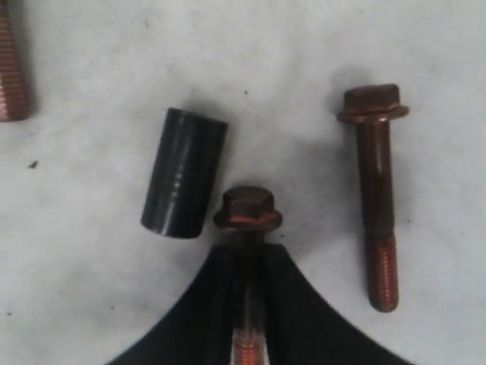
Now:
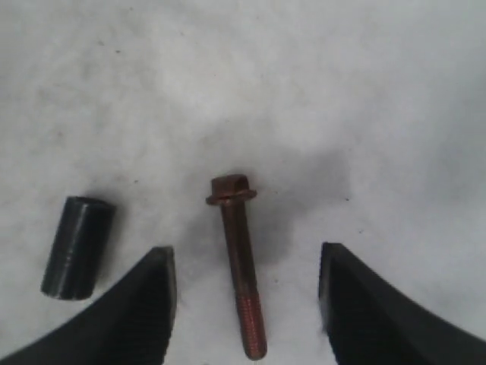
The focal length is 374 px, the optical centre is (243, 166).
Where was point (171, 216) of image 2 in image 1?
[287, 138]
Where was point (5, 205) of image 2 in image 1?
[84, 118]
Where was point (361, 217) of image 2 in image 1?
out of view
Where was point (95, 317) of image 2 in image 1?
on the gripper
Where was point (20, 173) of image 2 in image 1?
[101, 77]
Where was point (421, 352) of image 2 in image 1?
on the gripper
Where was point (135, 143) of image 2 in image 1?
[244, 39]
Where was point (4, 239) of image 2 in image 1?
[84, 162]
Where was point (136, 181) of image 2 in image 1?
[244, 91]
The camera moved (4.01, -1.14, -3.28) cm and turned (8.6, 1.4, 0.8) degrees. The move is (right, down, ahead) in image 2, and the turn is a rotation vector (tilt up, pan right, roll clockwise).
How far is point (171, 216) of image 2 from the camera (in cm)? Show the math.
In image 1: (287, 138)
Lens distortion: small
Corrected for the turn = (287, 138) rotated by (-8.6, -1.4, -0.8) degrees = (278, 194)
Shift in x = 278 - 171 = 107 px
Pixels from centre = 278 - 243 = 35 px
Depth = (focal length · move right - pixels from centre · move ahead) / shift = (374 · 4.01 - 35 · (-3.28)) / 107 = (1499.74 - (-114.8)) / 107 = 1614.54 / 107 = 15.1 cm
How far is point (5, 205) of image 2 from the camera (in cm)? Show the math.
In image 1: (84, 118)
Lens distortion: small
Corrected for the turn = (84, 118) rotated by (-8.6, -1.4, -0.8) degrees = (74, 176)
Shift in x = 74 - 5 = 69 px
Pixels from centre = 74 - 243 = -169 px
Depth = (focal length · move right - pixels from centre · move ahead) / shift = (374 · 4.01 - (-169) · (-3.28)) / 69 = (1499.74 - 554.32) / 69 = 945.42 / 69 = 13.7 cm
